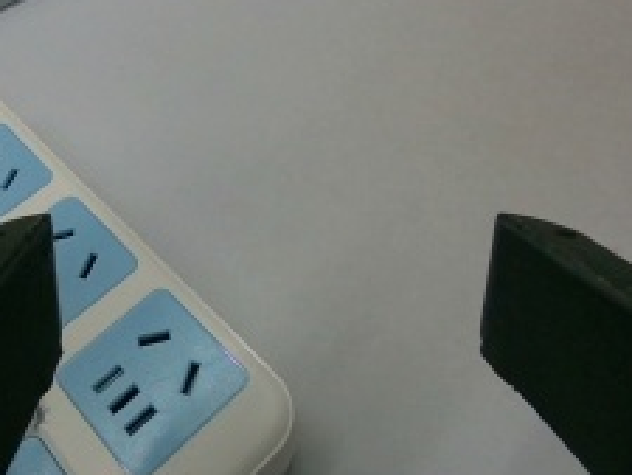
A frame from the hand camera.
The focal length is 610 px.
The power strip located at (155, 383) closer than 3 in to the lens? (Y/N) N.
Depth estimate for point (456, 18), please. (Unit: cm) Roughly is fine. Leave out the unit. 26
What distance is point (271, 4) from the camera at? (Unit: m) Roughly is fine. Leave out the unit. 0.26
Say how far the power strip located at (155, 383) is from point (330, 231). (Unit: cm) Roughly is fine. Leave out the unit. 8
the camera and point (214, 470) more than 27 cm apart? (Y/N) N.
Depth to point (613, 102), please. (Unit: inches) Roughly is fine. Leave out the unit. 9
